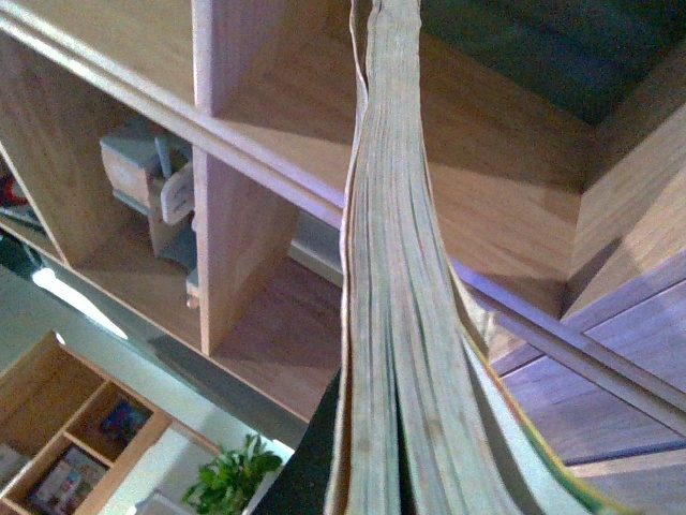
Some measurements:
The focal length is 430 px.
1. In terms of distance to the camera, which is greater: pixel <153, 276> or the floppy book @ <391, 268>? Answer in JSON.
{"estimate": "pixel <153, 276>"}
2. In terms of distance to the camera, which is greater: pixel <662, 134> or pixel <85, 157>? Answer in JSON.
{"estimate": "pixel <85, 157>"}
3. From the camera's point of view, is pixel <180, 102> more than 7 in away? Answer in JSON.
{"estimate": true}
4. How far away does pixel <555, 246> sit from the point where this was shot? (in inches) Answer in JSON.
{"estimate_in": 15}
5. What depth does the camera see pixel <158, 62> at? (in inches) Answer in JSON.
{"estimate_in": 15}
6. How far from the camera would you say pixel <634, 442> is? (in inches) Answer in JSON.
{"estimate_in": 16}
